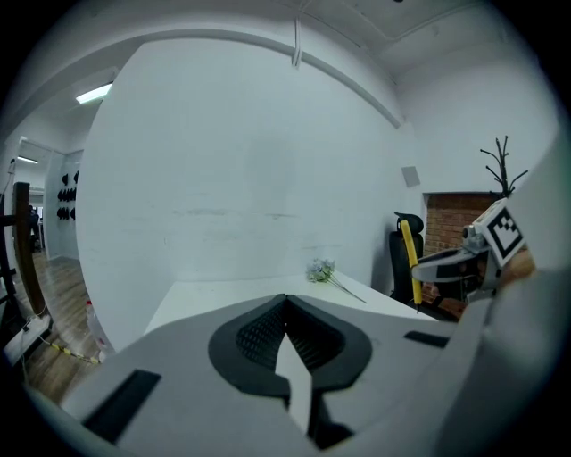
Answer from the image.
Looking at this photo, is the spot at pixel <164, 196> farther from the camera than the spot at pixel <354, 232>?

No

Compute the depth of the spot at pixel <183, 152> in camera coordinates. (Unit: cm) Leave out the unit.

41.4

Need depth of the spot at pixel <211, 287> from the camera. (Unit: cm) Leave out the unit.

45.8

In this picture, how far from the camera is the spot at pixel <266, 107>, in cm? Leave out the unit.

51.2

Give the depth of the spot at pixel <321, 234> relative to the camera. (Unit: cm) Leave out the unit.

69.4

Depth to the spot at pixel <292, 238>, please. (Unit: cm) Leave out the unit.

63.0

